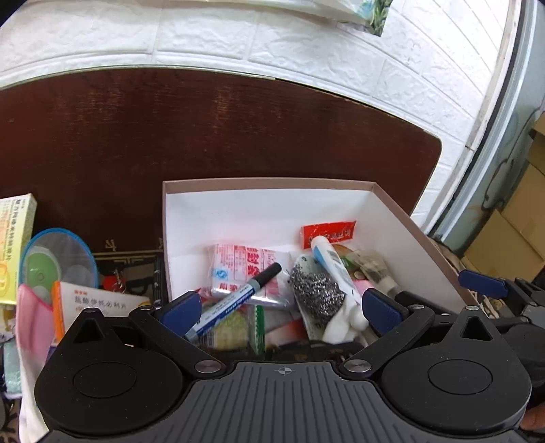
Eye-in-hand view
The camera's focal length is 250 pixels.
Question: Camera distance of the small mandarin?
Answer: I can't answer that: there isn't a small mandarin in the photo.

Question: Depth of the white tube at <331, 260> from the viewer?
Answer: Along the camera's viewing axis, the white tube at <331, 260> is 11.9 in out.

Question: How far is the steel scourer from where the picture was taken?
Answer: The camera's distance to the steel scourer comes out to 9.7 in.

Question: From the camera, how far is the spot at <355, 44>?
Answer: The camera depth at the spot at <355, 44> is 10.1 in.

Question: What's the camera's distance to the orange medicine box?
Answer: The picture puts the orange medicine box at a depth of 7.2 in.

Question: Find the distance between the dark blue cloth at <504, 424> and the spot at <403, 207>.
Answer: I can't tell, because I don't see any dark blue cloth.

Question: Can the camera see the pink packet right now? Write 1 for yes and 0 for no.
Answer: 1

